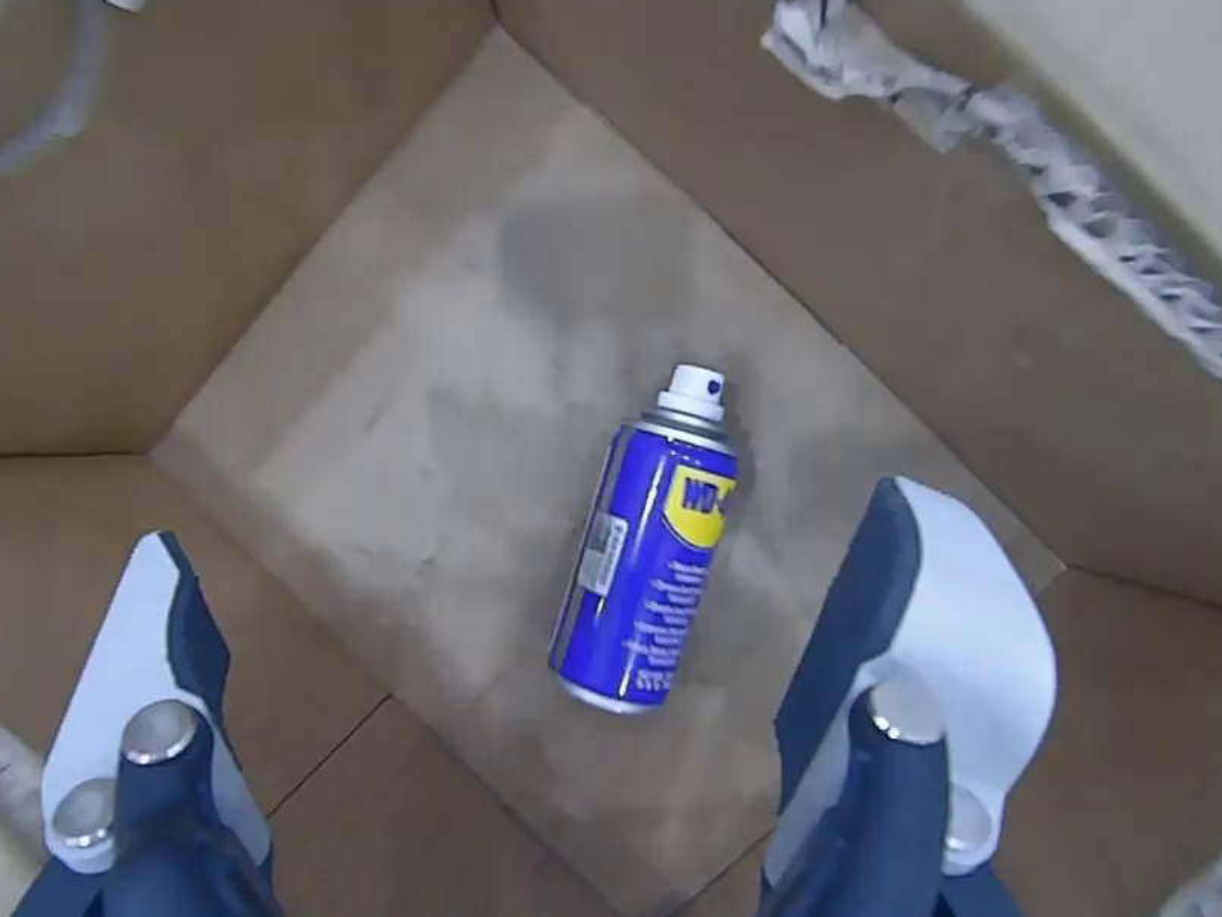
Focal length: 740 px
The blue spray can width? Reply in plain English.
roughly 43 mm
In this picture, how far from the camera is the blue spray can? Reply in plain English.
235 mm from the camera.
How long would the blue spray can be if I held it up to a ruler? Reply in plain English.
close to 116 mm
